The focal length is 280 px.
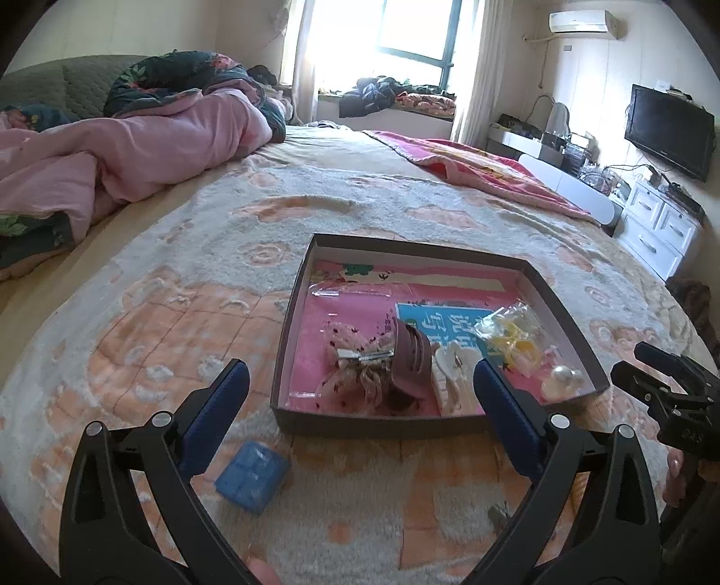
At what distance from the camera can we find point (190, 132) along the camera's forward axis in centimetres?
48.4

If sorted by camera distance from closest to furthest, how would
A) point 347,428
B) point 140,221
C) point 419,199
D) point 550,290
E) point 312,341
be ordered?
point 347,428, point 312,341, point 550,290, point 140,221, point 419,199

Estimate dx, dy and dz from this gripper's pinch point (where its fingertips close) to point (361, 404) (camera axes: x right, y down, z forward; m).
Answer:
(0.002, 0.044, 0.044)

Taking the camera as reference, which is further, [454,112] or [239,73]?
[454,112]

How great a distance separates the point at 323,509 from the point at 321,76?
3.123 meters

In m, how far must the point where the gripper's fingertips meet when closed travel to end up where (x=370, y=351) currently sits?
0.075

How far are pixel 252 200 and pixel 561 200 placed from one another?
110.7cm

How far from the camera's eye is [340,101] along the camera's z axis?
2.229 m

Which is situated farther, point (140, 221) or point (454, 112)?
point (454, 112)

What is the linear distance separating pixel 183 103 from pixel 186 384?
656mm

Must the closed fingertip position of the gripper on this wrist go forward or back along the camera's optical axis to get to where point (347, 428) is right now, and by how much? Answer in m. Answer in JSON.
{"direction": "forward", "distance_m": 0.027}

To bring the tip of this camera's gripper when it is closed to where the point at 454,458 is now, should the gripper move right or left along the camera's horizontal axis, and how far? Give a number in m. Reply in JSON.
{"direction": "right", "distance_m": 0.068}

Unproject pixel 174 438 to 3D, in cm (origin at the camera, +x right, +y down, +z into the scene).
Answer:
(-5.2, 4.3, 5.7)

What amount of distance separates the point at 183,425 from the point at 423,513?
0.151 metres

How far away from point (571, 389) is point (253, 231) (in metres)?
0.442

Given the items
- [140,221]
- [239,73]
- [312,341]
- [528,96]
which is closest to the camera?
[312,341]

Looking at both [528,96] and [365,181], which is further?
[528,96]

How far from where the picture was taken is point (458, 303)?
0.304m

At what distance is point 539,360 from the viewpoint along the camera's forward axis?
0.716ft

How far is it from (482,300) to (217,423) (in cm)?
31.3

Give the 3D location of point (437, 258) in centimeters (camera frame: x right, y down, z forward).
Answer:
(10.0, -3.6, 34.4)

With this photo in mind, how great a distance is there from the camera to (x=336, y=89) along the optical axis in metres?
2.343

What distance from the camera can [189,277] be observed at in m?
0.284

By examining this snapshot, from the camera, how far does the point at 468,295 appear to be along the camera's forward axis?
320 millimetres

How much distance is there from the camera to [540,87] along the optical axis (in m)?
1.887

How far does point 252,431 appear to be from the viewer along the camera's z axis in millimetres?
163

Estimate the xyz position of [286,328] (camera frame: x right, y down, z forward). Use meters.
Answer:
(-0.054, 0.031, 0.201)
